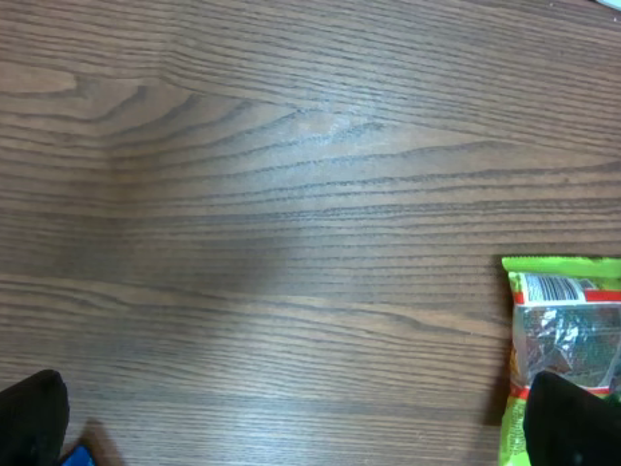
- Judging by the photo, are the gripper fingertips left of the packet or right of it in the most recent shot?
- Left.
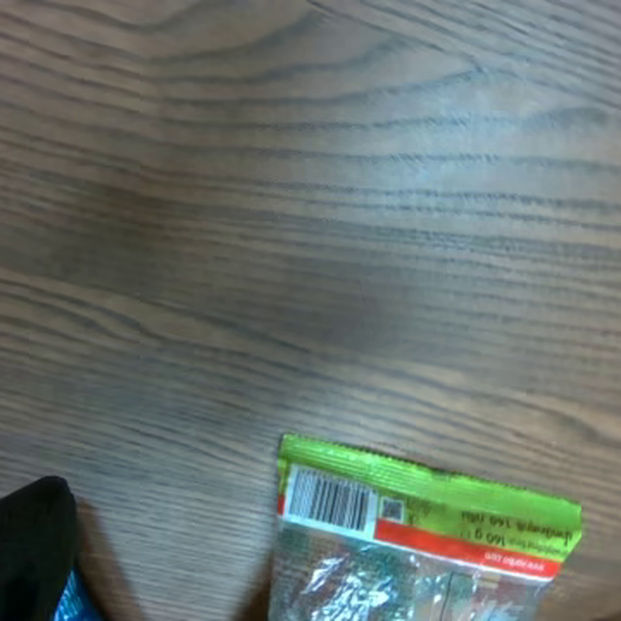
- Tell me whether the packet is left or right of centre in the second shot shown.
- Right.
